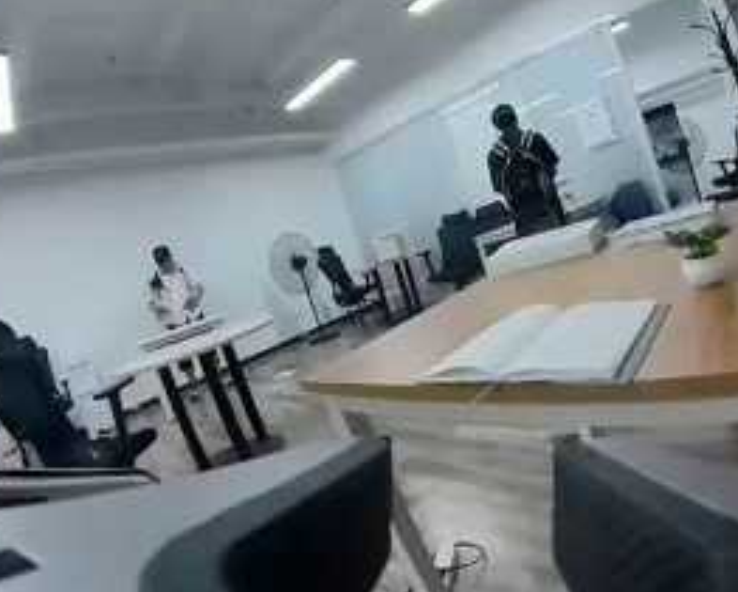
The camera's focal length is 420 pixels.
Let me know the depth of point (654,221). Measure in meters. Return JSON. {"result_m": 0.895}
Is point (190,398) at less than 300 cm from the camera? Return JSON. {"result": false}
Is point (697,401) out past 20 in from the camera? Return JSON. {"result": false}
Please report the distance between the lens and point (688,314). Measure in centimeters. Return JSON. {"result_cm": 42.0}
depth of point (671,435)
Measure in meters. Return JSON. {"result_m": 1.228}
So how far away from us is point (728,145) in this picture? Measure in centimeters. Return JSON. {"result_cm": 309.5}
